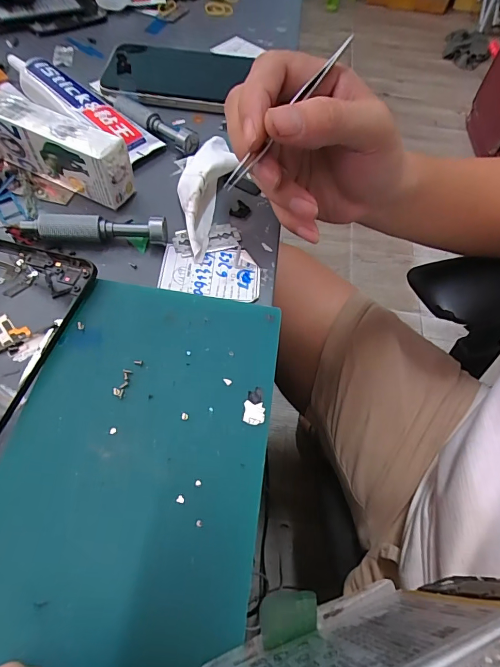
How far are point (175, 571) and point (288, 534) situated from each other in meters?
0.754

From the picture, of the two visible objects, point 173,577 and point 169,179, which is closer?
point 173,577

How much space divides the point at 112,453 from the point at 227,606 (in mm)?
72

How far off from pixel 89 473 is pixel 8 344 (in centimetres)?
9.1

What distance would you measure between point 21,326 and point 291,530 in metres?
0.767

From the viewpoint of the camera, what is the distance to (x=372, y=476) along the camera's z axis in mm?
423

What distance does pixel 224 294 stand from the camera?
0.747ft

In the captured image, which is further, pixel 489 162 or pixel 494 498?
pixel 489 162

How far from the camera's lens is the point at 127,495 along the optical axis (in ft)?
0.507

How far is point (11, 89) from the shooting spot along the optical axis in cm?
31.8

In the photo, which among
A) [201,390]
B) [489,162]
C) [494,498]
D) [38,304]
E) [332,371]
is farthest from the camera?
[332,371]

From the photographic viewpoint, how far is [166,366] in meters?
0.185

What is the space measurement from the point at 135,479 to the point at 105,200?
179mm

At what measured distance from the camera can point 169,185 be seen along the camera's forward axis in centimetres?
27.4

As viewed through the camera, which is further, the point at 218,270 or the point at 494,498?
the point at 494,498

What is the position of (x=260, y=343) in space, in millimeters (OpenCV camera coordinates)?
(5, 5, 194)

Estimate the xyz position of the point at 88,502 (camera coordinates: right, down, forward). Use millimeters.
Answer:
(-64, 66, 153)

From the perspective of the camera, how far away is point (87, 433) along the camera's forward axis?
166 mm

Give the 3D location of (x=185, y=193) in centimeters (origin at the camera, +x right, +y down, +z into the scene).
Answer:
(-4.1, -9.0, 24.9)

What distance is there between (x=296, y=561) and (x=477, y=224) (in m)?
0.712

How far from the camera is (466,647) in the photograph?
8.8cm

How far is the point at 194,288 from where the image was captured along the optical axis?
0.229m

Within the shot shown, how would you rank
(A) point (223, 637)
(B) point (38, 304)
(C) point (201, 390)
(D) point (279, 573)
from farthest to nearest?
1. (D) point (279, 573)
2. (B) point (38, 304)
3. (C) point (201, 390)
4. (A) point (223, 637)
